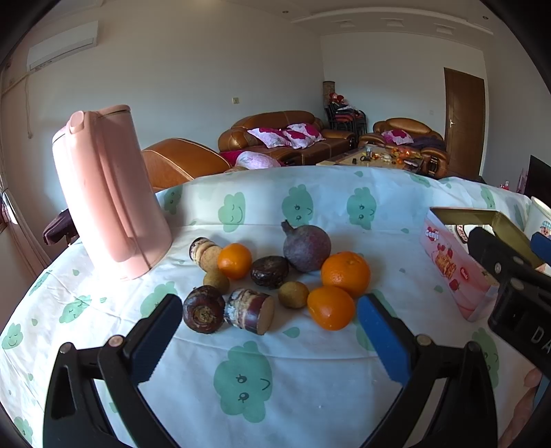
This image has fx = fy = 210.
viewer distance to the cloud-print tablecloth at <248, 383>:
0.12 m
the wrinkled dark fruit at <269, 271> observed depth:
0.19 m
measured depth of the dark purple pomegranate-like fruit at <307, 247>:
0.20 m
